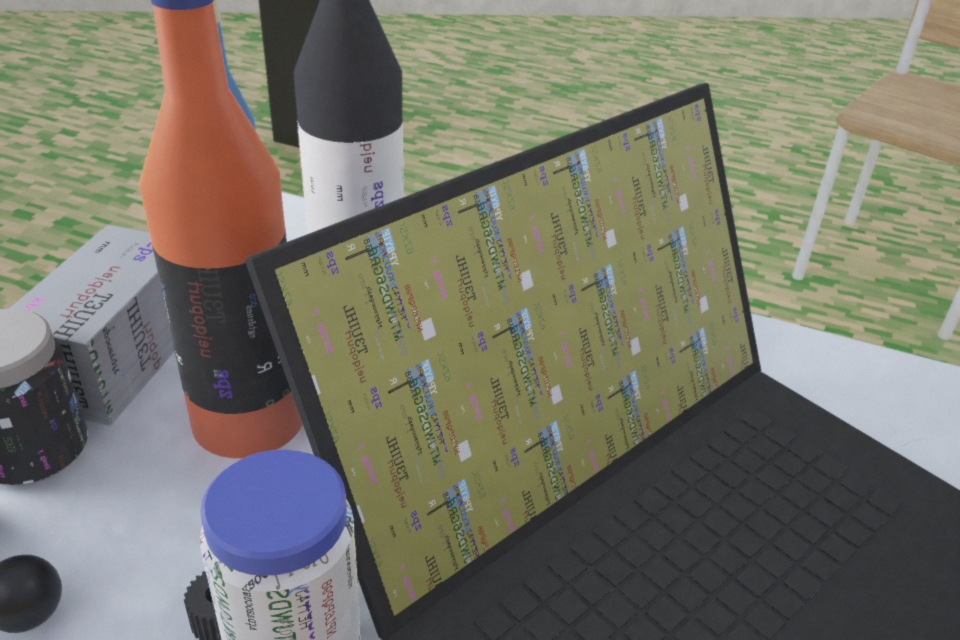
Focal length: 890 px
How far is the laptop at pixel (591, 413) from me, looking through this camera?
That's 54.8 cm.

From this vantage point, how far off is the box at pixel (106, 319)?
Its depth is about 57.4 cm.

For this image, determine the depth of the spot at pixel (860, 627).
48.4 cm from the camera.

What depth would a depth sensor at the camera report for the ball at pixel (27, 592)?
Looks like 45.4 cm.

Let me check the distance from the spot at pixel (879, 82) to the ball at pixel (27, 592).
232.3 cm or so.

What is the depth value of the jar at pixel (281, 550)?
36.5 cm from the camera.

Who's closer to the camera, the spot at pixel (775, 521) or the spot at pixel (748, 240)?
The spot at pixel (775, 521) is in front.

